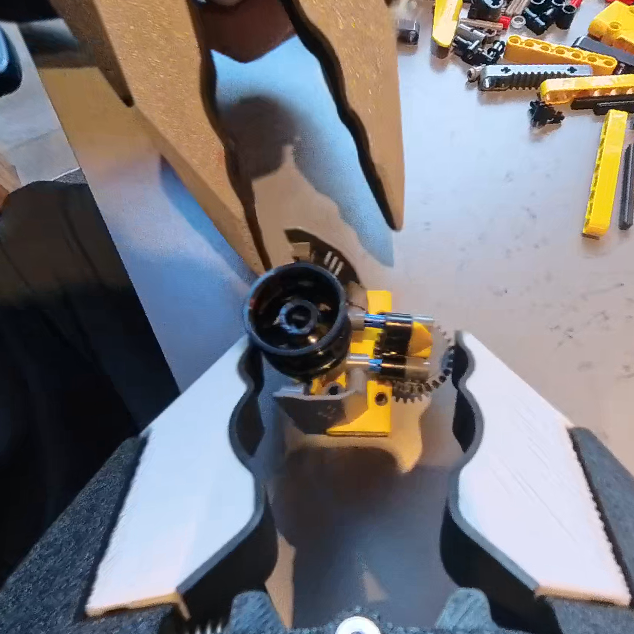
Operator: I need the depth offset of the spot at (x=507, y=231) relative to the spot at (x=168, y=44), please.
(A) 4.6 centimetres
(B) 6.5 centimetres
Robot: A
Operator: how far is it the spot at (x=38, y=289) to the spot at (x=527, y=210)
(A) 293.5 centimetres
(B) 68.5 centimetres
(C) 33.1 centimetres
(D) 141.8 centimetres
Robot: C
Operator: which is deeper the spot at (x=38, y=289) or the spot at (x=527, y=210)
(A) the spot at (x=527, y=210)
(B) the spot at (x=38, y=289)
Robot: B
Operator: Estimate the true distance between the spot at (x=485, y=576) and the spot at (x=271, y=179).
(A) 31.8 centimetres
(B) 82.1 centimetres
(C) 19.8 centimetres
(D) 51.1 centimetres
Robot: C
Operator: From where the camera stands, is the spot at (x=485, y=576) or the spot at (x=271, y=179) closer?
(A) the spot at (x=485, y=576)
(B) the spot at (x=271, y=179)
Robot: A
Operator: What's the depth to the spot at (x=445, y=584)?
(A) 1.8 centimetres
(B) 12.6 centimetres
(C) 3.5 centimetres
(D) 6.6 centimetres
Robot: B
